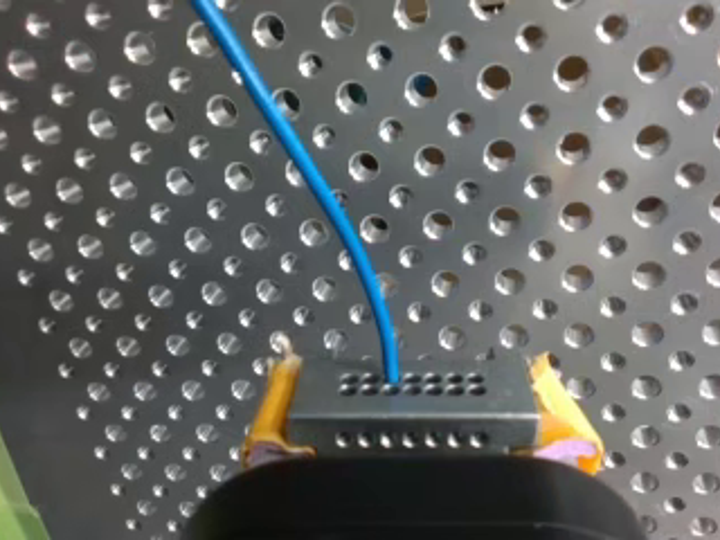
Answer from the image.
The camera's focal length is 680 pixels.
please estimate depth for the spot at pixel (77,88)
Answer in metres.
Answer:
0.213 metres.
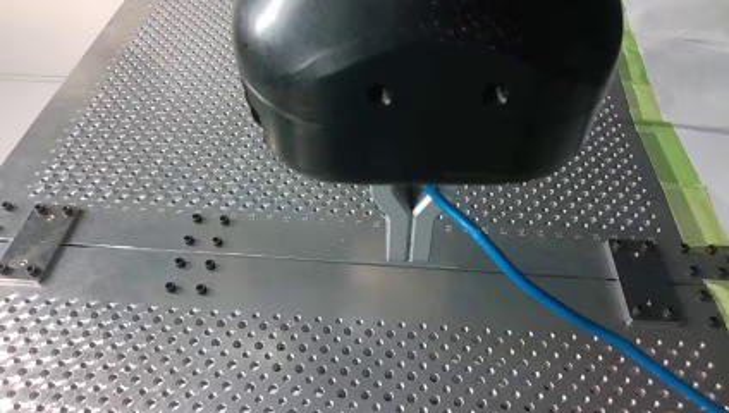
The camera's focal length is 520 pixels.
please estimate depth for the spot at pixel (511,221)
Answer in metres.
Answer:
0.584 metres.
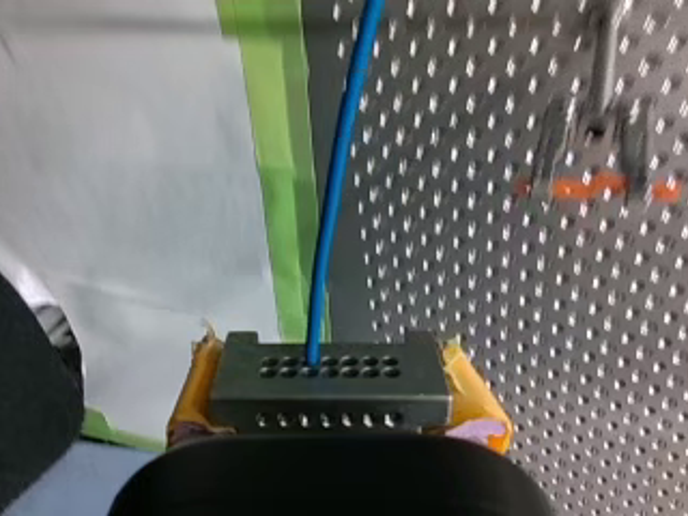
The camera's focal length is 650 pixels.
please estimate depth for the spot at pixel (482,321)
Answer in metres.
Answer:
0.429 metres.
